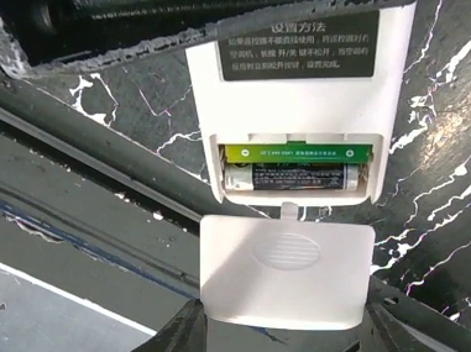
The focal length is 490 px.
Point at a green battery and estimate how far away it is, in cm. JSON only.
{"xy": [296, 152], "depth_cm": 14.2}
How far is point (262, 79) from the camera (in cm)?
11.9
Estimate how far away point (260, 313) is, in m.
0.146
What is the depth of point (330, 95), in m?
0.122
